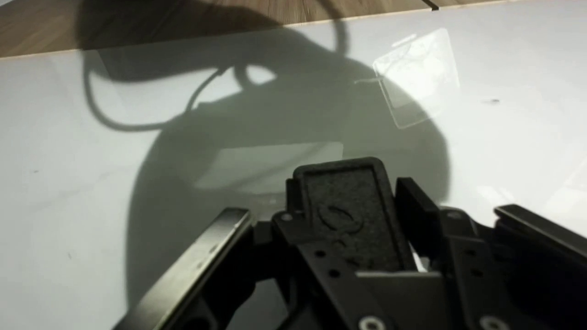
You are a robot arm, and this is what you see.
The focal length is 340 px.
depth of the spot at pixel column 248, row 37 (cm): 49
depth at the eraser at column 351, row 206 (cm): 16
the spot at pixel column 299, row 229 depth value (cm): 12
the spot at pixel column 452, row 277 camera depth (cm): 9
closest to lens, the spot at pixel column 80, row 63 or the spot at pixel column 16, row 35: spot at pixel column 80, row 63
